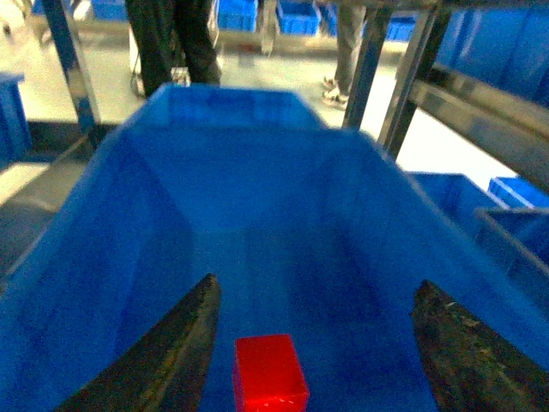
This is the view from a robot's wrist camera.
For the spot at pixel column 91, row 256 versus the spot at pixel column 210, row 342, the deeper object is the spot at pixel column 91, row 256.
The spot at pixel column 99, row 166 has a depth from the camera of 13.3 inches.
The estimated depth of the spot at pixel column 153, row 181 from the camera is 17.6 inches.
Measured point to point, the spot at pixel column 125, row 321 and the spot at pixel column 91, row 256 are 4.4 inches apart.
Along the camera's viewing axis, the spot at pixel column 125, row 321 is 14.6 inches out.
